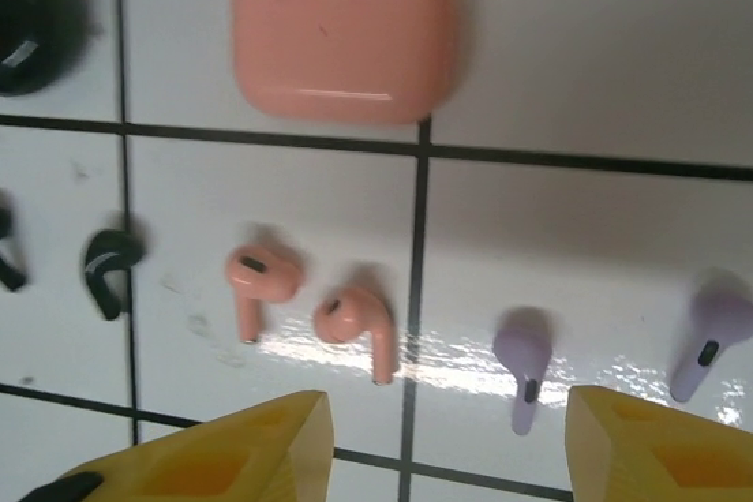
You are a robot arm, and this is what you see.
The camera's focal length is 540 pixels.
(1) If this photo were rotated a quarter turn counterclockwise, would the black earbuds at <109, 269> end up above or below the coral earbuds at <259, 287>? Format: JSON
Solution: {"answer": "below"}
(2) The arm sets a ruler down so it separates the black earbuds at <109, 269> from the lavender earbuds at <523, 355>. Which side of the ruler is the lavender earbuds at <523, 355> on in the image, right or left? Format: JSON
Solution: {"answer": "right"}
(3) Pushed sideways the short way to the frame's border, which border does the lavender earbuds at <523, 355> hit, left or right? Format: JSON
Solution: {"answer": "right"}
